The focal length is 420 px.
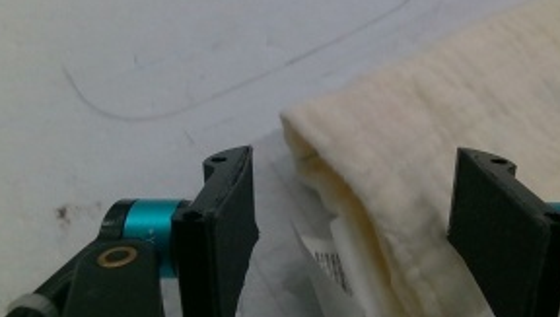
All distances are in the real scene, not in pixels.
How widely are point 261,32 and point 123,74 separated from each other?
2.07 inches

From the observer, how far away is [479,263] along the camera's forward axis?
0.077 meters

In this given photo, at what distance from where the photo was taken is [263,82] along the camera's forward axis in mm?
152

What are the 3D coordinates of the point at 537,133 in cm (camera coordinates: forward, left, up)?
(11.5, -7.4, 0.7)

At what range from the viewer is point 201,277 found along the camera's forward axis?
0.074 m

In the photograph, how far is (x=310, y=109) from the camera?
11.6 centimetres

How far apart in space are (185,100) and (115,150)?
28mm

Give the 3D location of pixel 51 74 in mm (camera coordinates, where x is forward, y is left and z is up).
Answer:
(154, 79, 29)

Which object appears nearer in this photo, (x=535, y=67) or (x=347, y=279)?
(x=347, y=279)

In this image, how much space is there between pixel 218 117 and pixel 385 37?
0.072m

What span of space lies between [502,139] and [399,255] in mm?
49

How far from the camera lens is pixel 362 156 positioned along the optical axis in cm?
10.5

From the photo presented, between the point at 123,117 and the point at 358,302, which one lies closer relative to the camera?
the point at 358,302

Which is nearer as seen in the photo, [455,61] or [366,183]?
[366,183]

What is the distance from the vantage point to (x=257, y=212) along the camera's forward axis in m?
0.129

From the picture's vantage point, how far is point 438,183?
0.101m

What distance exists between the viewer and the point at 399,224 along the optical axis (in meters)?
0.096
